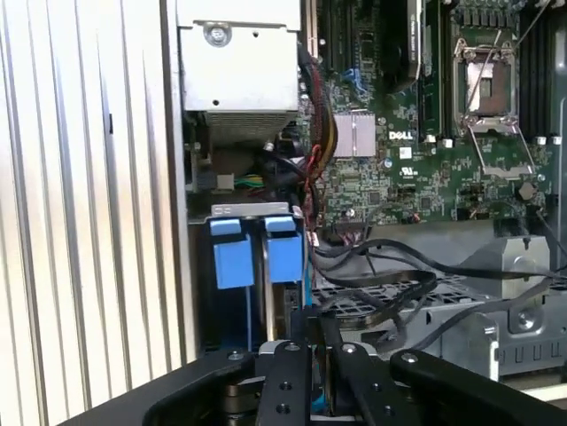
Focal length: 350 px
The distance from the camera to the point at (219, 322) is 11 inches.
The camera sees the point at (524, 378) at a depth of 12 inches.
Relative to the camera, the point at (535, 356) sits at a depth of 12 inches.
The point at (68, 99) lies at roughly 13 inches from the camera.
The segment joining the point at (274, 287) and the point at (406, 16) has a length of 10 inches.
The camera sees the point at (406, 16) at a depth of 11 inches.
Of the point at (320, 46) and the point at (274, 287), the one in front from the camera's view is the point at (274, 287).
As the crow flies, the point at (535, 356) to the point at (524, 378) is 1 inch.
